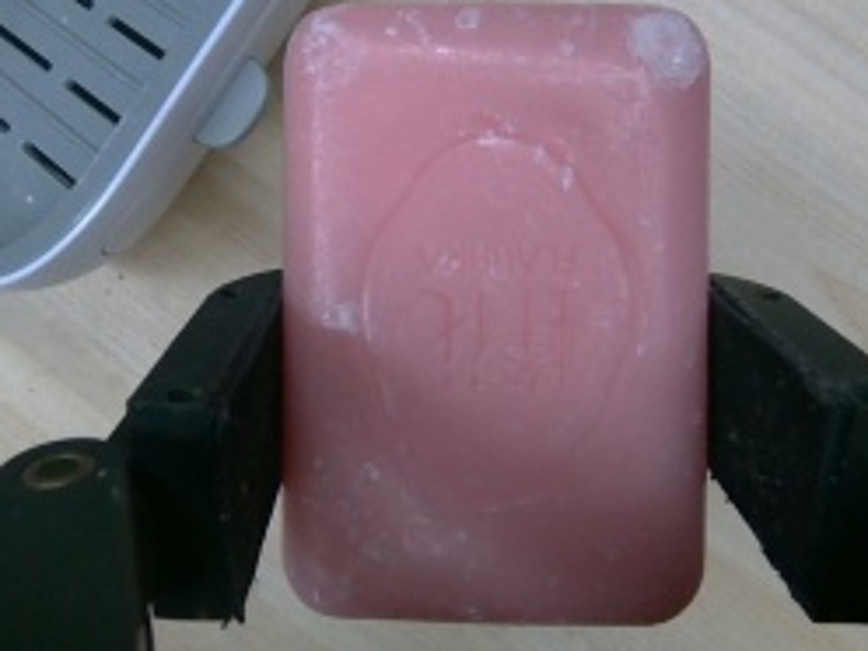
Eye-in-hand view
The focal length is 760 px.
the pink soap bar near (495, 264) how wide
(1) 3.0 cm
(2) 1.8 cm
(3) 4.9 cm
3
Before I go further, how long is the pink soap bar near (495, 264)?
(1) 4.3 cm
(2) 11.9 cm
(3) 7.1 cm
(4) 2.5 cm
3
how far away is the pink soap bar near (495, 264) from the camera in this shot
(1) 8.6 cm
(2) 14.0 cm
1
